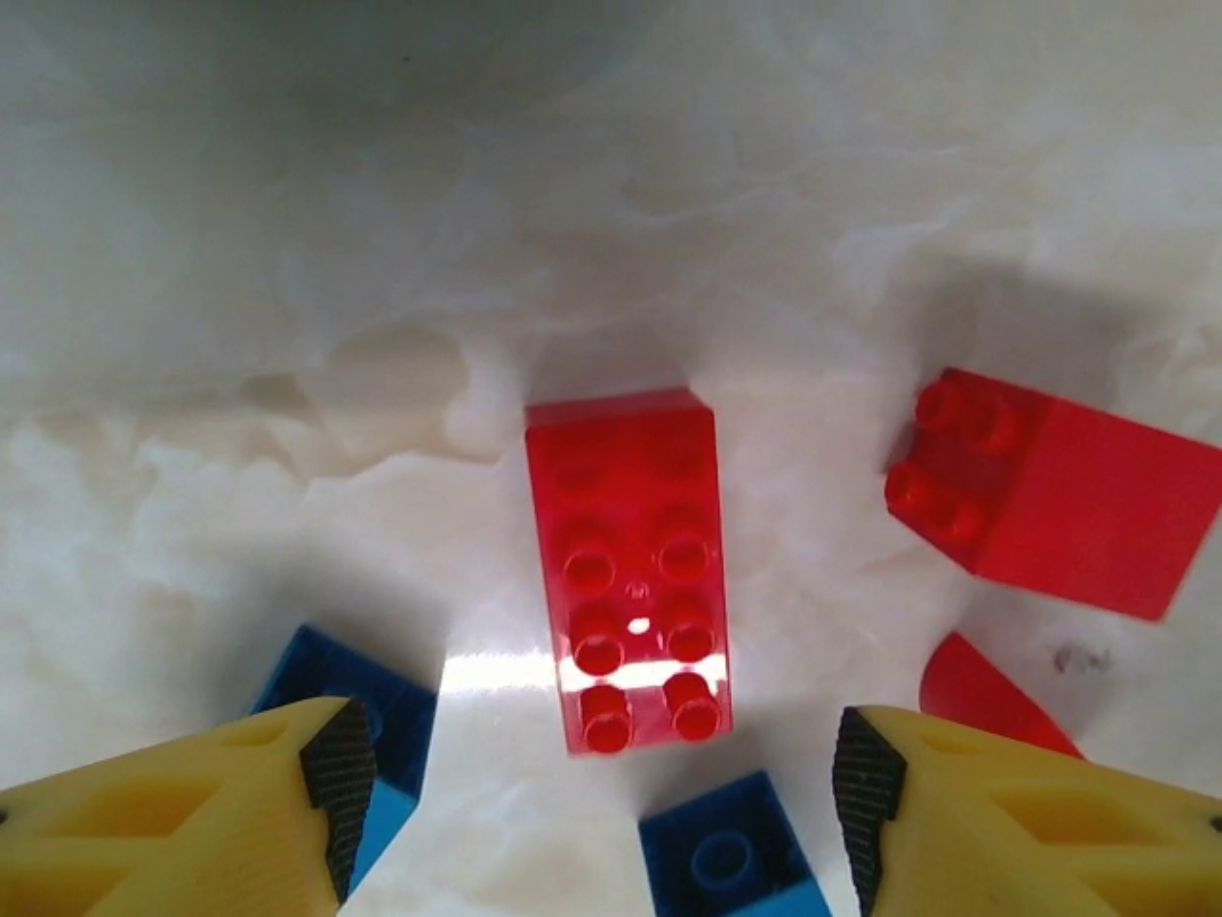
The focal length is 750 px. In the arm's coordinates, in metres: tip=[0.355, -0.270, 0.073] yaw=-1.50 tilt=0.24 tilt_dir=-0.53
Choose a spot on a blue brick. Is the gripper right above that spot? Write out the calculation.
Blue brick: pixel (722, 854)
Going straight down, the gripper lands at: (574, 606)
Error right in the picture ≈ 0.031 m
Error up in the picture ≈ -0.060 m
Picture right, in the arm's axes = (cos(yaw), sin(yaw)) = (cos(-1.50), sin(-1.50)) = (0.071, -0.997)
Picture up, in the arm's axes = (-sin(yaw), cos(yaw)) = (0.997, 0.071)
Move = error right · picture right + error up · picture up = 0.031 · (0.071, -0.997) + (-0.060) · (0.997, 0.071) = (-0.058, -0.035) m
Target = tip + move = (0.355, -0.270) + (-0.058, -0.035) = (0.297, -0.305) m
Distance to move = √((-0.058)² + (-0.035)²) = 0.068 m
Lined up (within 0.02 m)? 0.068 ≥ 0.02, so no
